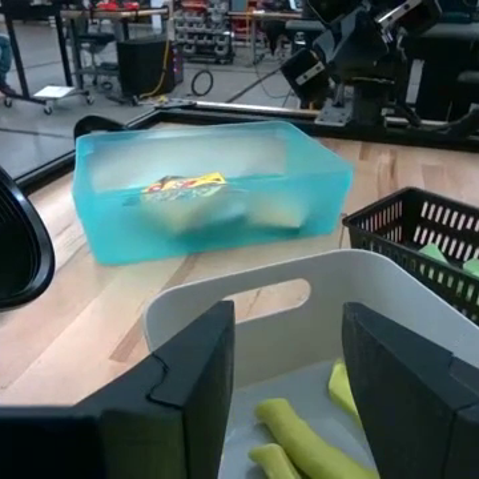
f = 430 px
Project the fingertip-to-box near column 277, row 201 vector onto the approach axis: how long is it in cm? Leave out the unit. 32.7
